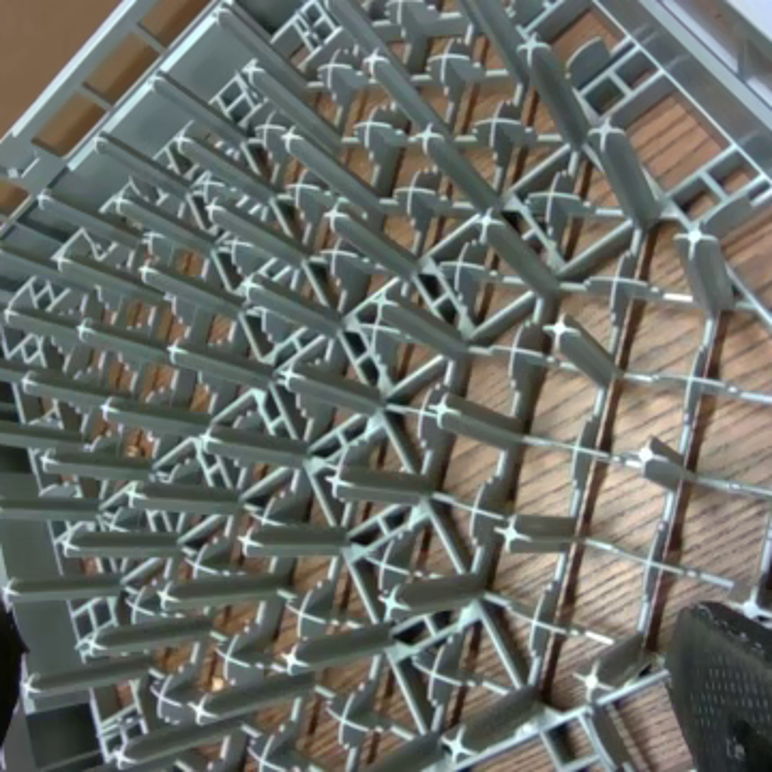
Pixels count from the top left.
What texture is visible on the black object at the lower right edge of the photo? A fine, bumpy grid texture
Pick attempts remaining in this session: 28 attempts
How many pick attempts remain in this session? There are 28 pick attempts remaining in this session.
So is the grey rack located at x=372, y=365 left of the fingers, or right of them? Right
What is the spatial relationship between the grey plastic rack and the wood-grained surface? The grey plastic rack is on top of the wood-grained surface.
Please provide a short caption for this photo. Empty grey plastic rack with upright prongs
